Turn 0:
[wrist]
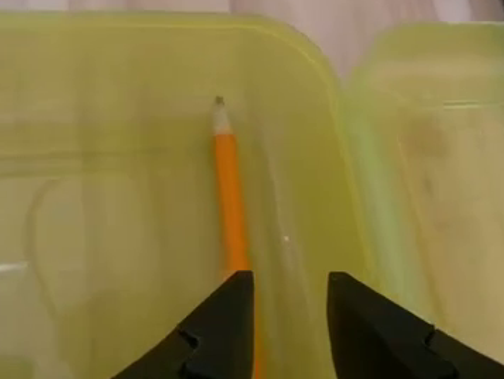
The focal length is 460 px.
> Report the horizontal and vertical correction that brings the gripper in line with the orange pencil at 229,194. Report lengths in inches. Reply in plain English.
Just 0.7 in to the left and 0.4 in up.
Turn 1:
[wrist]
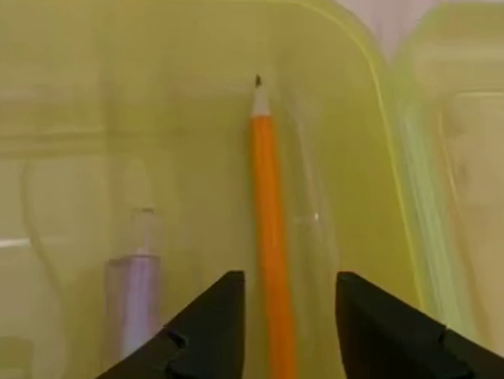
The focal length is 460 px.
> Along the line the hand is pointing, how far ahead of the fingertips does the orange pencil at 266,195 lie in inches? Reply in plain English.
1.2 in ahead.
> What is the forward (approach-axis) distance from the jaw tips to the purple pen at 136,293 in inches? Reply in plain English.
Roughly 0.5 in.
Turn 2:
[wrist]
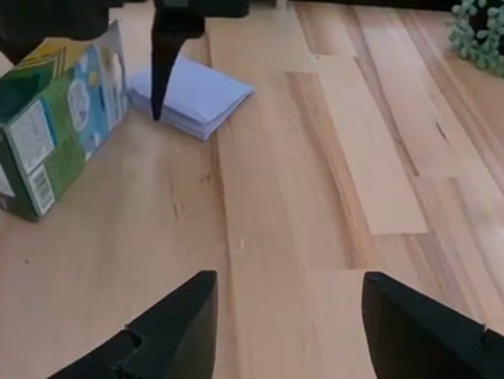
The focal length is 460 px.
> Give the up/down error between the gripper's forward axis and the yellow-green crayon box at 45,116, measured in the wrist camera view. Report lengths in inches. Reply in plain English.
Around 0.7 in up, I think.
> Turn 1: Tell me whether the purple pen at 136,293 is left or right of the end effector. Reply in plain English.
Left, that's it.
